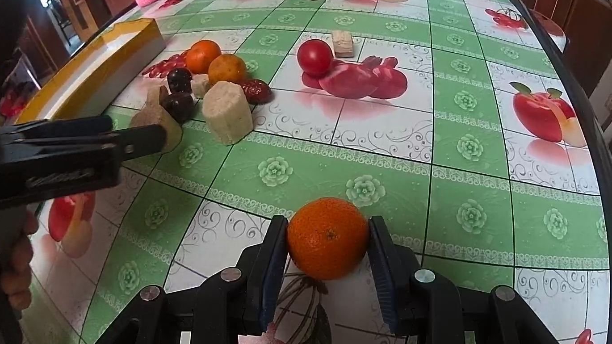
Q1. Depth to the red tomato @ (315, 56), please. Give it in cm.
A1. 20.5 cm.

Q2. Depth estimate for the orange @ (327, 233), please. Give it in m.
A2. 0.094 m.

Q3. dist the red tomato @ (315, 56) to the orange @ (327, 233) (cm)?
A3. 15.2 cm.

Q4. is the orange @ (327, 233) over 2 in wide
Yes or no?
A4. No.

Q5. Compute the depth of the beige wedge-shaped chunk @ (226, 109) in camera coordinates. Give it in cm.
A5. 16.4 cm.

